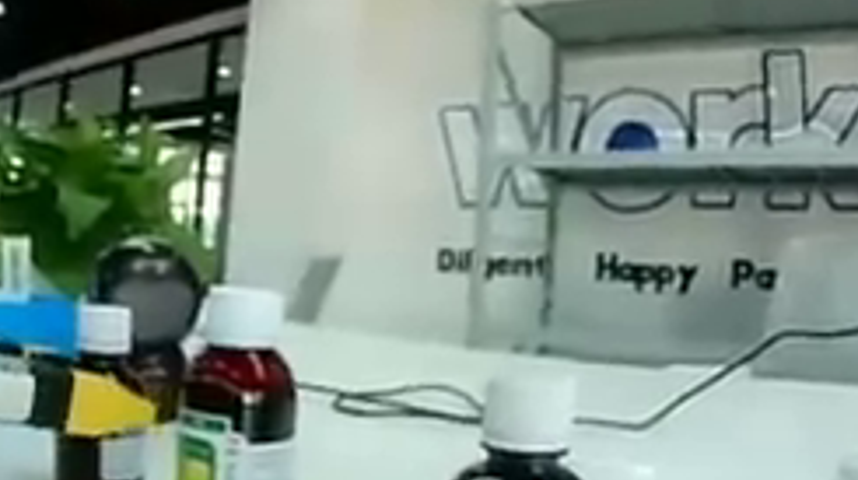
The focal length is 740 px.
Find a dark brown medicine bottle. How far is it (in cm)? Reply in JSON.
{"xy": [239, 397], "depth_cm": 27.6}
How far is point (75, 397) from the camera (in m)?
0.291
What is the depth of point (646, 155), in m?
2.157
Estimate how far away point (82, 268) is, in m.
0.881
